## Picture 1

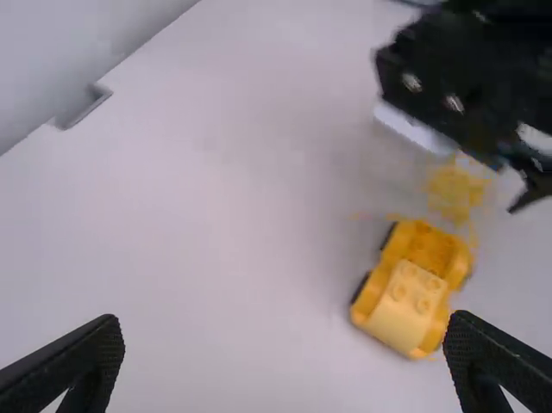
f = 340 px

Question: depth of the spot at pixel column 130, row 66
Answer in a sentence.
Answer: The photo places the spot at pixel column 130, row 66 at a depth of 38.4 centimetres.

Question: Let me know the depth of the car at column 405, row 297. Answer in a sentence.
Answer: From the viewpoint of this photo, the car at column 405, row 297 is 20.6 centimetres away.

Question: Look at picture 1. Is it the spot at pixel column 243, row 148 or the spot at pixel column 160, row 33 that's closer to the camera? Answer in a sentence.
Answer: Of the spot at pixel column 160, row 33 and the spot at pixel column 243, row 148, the one nearer the lens is the spot at pixel column 243, row 148.

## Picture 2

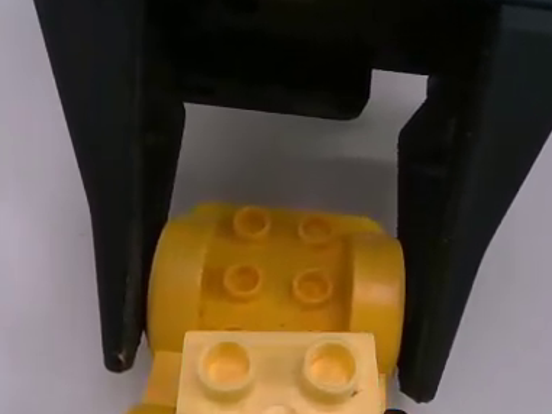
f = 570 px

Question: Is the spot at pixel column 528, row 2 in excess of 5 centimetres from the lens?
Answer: Yes

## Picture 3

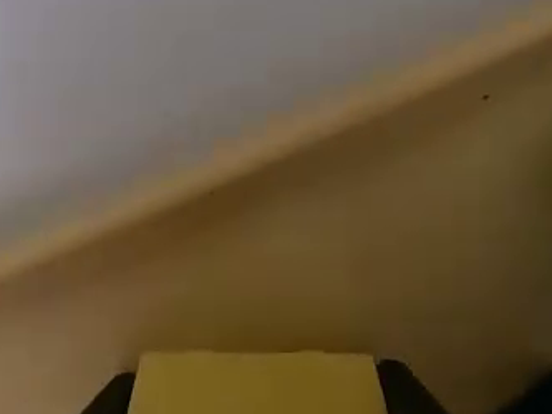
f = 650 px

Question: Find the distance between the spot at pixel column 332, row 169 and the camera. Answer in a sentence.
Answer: Measured from the camera, the spot at pixel column 332, row 169 is 8.8 centimetres away.

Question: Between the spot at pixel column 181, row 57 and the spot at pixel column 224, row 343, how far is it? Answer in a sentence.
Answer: The real-world distance between the spot at pixel column 224, row 343 and the spot at pixel column 181, row 57 is approximately 4.3 centimetres.

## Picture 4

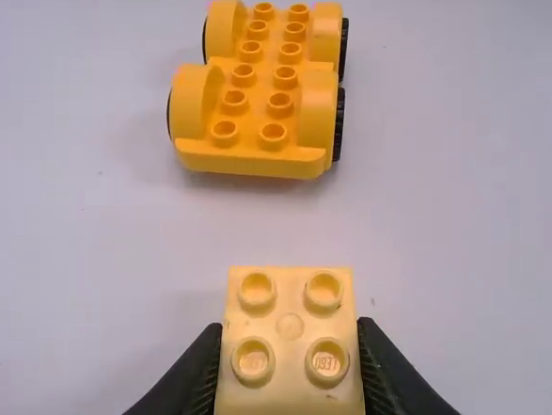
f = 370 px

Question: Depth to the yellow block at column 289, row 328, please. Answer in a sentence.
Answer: The camera sees the yellow block at column 289, row 328 at a depth of 8.6 centimetres.

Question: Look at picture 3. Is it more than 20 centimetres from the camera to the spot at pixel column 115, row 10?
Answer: No

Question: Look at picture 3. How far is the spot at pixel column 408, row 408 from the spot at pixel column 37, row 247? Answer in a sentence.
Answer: Between the spot at pixel column 408, row 408 and the spot at pixel column 37, row 247, the distance is 5.2 centimetres.

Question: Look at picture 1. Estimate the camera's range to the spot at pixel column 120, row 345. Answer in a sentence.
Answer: The range from the camera to the spot at pixel column 120, row 345 is 9.4 centimetres.

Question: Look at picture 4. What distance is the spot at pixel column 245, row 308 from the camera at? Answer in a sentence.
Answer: The distance between the lens and the spot at pixel column 245, row 308 is 8.8 centimetres.

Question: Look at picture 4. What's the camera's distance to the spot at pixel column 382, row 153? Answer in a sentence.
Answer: Looking through the camera, the spot at pixel column 382, row 153 is about 14.4 centimetres away.

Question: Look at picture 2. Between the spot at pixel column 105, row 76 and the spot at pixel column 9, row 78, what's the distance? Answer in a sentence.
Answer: The segment joining the spot at pixel column 105, row 76 and the spot at pixel column 9, row 78 has a length of 11.3 centimetres.

